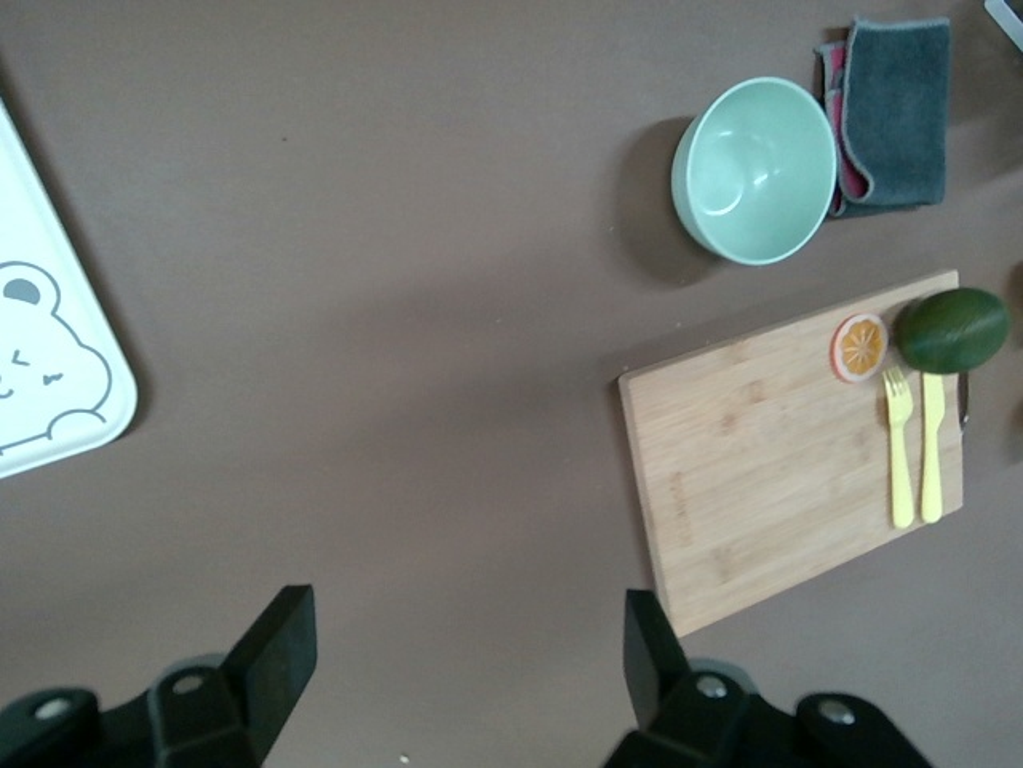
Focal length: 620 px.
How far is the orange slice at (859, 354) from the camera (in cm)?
52.7
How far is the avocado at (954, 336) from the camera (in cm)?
48.8
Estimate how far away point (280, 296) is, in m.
0.39
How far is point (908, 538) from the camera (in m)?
0.60
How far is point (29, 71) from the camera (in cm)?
33.1
